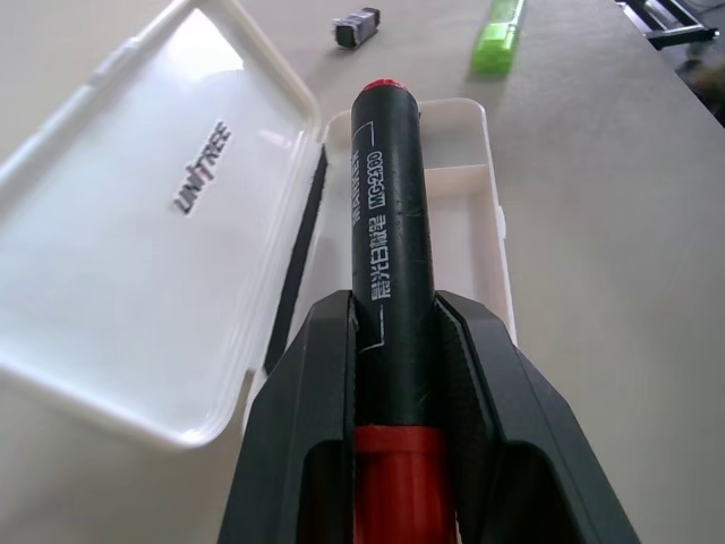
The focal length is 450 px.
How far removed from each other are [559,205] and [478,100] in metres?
0.100

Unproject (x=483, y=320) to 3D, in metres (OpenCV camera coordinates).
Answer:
(0.022, 0.008, 0.080)

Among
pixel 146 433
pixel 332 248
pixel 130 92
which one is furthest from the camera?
pixel 332 248

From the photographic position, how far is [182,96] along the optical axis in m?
0.175

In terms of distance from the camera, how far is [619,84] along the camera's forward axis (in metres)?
0.252

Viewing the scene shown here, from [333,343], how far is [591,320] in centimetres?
12.5

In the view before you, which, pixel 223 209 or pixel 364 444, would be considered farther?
pixel 223 209

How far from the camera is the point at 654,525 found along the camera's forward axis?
0.119 metres

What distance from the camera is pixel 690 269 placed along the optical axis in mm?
168

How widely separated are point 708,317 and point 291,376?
159 mm

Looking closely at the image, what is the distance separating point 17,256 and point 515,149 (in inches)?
8.46

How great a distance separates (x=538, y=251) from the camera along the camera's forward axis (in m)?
0.186

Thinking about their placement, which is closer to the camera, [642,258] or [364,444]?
[364,444]

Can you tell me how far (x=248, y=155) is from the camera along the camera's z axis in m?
0.198

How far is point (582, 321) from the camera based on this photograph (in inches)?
6.40

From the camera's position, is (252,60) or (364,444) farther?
(252,60)

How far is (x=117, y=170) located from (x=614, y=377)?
0.579 feet

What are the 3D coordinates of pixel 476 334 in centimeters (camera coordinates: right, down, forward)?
(2.0, 1.0, 7.5)

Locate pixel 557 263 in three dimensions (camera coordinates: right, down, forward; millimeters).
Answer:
(80, -4, 180)

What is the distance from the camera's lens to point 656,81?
0.249 metres

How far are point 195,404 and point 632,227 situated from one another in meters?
0.183

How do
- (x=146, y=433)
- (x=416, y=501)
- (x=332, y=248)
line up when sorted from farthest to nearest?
1. (x=332, y=248)
2. (x=146, y=433)
3. (x=416, y=501)

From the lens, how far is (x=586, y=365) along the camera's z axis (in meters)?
0.152
